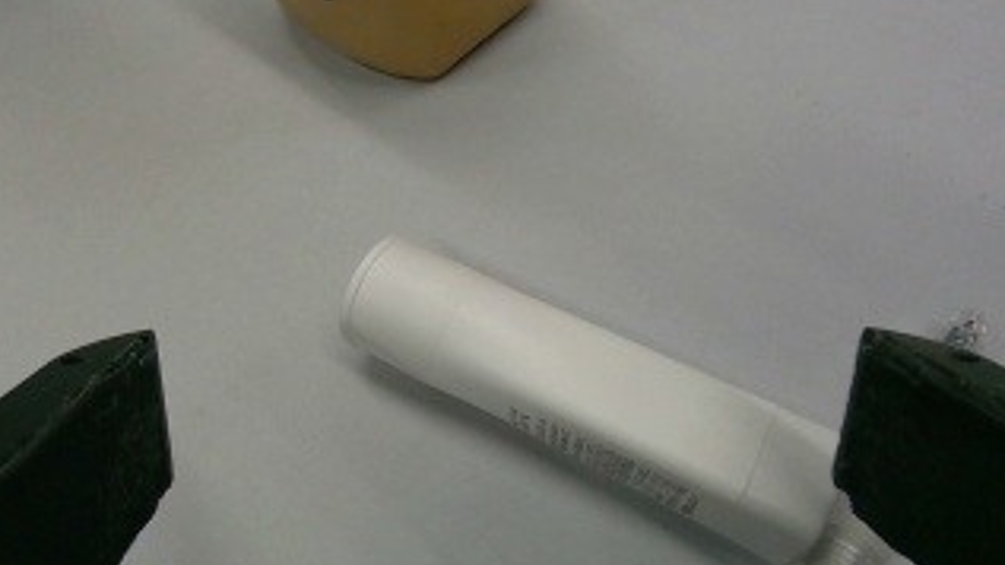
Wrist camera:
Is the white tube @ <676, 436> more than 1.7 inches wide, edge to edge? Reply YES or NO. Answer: NO.
